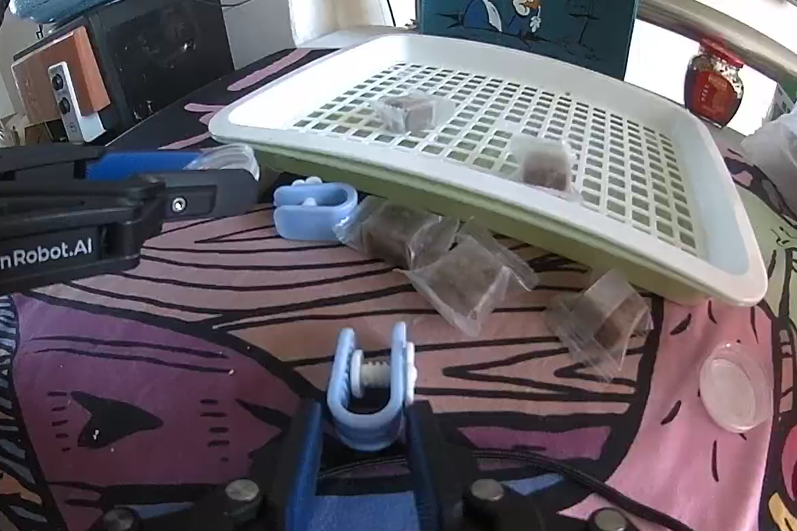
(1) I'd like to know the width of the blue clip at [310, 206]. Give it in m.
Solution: 0.036 m
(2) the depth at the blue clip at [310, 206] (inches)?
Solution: 7.1 in
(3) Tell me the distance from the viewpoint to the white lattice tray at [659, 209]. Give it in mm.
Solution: 190 mm
